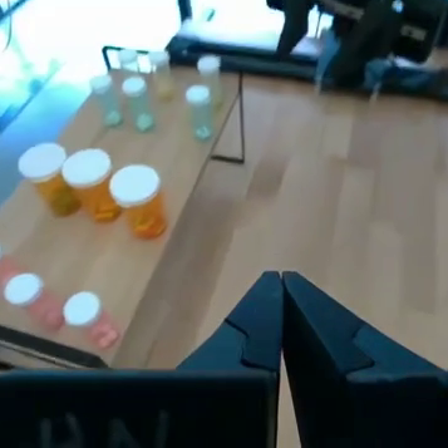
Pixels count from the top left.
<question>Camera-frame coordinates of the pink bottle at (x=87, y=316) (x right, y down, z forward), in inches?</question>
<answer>(-4.4, 2.6, 11.8)</answer>
